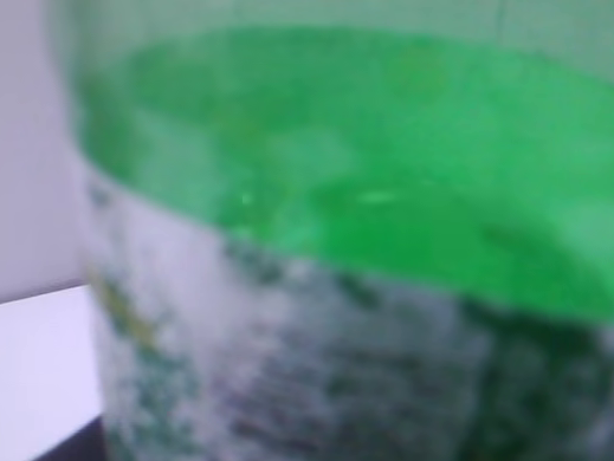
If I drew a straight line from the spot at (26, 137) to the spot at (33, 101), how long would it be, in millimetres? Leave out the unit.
20
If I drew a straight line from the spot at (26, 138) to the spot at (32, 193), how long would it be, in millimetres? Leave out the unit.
30
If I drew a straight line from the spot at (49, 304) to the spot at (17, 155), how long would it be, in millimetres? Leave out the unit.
85
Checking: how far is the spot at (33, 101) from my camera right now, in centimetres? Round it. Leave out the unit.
30
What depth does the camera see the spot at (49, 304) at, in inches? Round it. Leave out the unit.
11
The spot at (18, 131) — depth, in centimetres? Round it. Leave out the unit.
31
